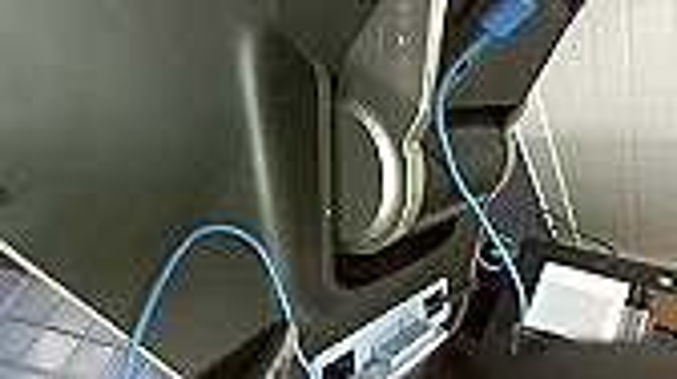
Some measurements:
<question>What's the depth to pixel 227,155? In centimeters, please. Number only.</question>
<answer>24.8</answer>
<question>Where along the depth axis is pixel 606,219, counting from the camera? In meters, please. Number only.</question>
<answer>1.612</answer>
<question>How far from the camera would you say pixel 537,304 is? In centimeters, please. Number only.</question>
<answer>109.0</answer>
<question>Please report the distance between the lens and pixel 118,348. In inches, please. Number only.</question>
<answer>20.4</answer>
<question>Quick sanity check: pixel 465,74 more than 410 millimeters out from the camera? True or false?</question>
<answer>false</answer>
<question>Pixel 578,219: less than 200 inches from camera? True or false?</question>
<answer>true</answer>
